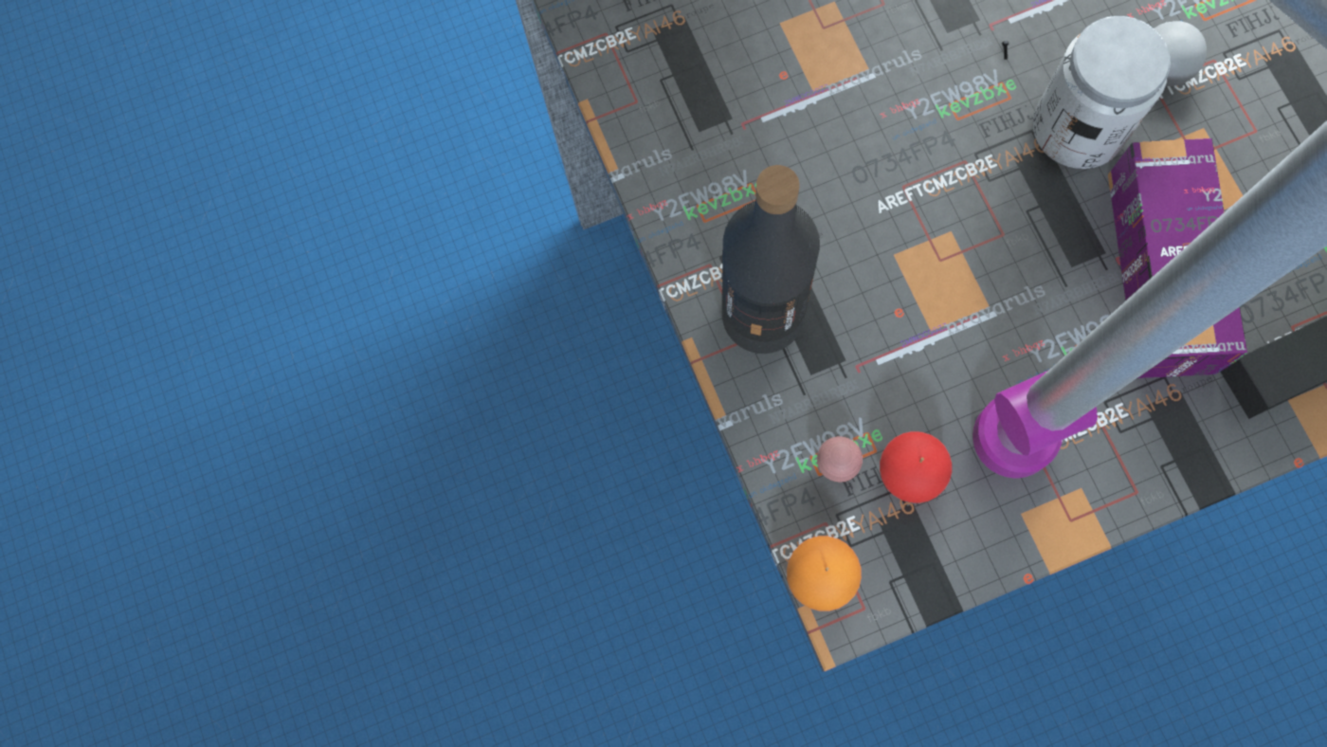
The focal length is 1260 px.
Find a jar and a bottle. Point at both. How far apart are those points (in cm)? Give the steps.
Jar: pixel (1101, 91), depth: about 106.0 cm
Bottle: pixel (769, 264), depth: about 95.4 cm
Offset in the image plane: about 32.8 cm
Depth offset = 106.0 - 95.4 = 10.6 cm
Total distance = sqrt(offset in the image plane^2 + depth offset^2) = sqrt(32.8^2 + 10.6^2) = 34.5 cm
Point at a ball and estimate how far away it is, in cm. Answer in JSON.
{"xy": [839, 459], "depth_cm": 108.9}
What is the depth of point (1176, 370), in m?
1.111
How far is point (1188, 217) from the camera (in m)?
1.096
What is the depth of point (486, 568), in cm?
183.9
